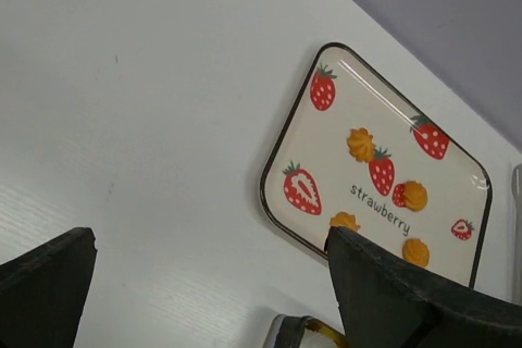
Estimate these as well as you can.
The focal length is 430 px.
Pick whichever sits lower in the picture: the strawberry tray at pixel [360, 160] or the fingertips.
the fingertips
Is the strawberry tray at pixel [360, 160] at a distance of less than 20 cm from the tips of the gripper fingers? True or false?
false
